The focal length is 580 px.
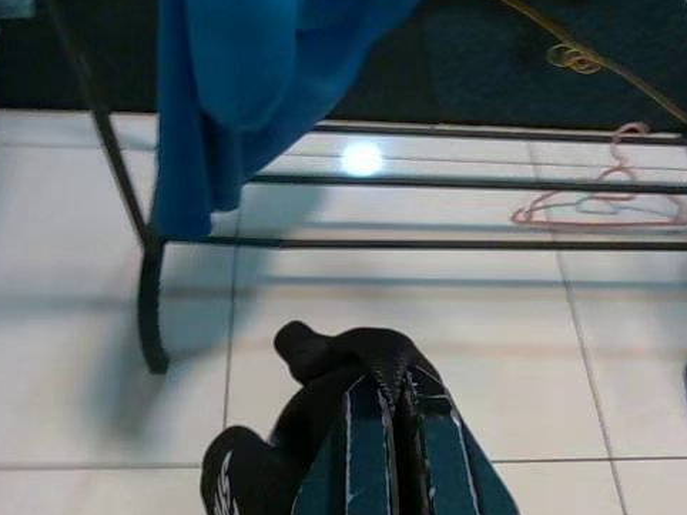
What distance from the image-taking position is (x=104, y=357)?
0.79 m

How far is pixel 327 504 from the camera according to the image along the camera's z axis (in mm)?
72

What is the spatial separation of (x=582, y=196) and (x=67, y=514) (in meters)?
0.93

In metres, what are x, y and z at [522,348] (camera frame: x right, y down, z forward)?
(0.267, 0.136, 0.855)

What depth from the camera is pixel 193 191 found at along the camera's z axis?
1.417ft

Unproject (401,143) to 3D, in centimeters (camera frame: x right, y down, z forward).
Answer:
(10.5, -20.5, 105.4)

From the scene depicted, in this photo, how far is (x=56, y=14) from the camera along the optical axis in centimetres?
40.0

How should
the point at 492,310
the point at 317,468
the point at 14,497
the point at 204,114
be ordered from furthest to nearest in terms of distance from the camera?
the point at 492,310
the point at 14,497
the point at 204,114
the point at 317,468

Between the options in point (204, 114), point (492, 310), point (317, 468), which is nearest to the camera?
point (317, 468)

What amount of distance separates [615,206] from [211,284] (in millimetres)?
707

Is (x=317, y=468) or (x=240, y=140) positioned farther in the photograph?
(x=240, y=140)

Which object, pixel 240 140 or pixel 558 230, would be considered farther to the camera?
pixel 558 230

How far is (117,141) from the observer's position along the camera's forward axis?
1.698ft

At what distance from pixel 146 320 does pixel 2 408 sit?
233 mm

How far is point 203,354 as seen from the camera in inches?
31.56

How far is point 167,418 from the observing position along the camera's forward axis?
74.2 cm

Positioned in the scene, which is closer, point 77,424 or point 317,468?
point 317,468

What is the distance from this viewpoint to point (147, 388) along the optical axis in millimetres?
769

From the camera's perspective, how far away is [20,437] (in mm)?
728

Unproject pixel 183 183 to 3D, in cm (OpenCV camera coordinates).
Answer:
(-11.6, -5.3, 42.4)

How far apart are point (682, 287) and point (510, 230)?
0.30 m

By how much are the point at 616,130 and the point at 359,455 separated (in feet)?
3.91

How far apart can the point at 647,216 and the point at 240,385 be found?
760 mm
